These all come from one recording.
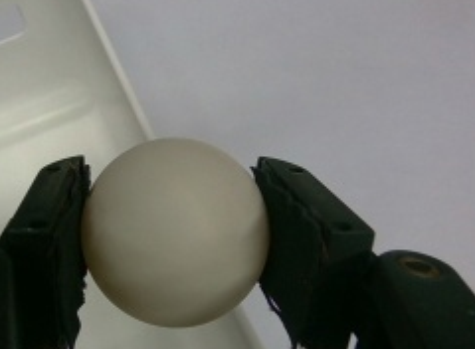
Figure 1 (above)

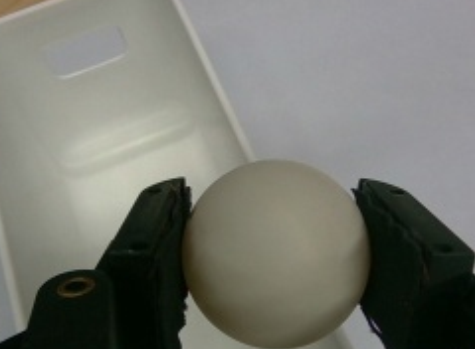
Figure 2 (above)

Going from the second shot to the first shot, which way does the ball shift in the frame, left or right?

left

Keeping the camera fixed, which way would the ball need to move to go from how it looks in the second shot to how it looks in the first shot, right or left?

left

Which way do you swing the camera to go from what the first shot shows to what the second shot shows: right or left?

left

